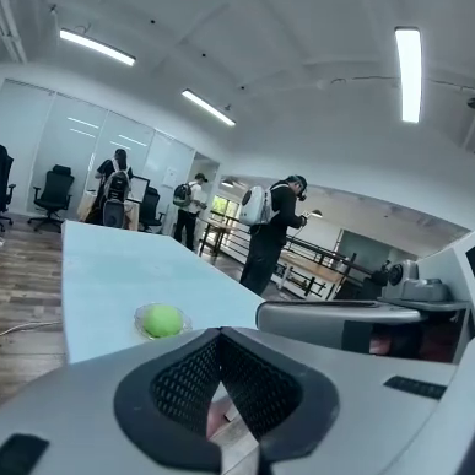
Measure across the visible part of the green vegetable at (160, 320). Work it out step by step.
Actual size ≈ 10.1 cm
Edge pixels: (142, 320), (182, 320)
Apparent size = 182 - 142 = 40 px
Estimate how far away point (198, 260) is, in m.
1.137
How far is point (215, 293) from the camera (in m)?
0.777
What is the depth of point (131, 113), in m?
3.235
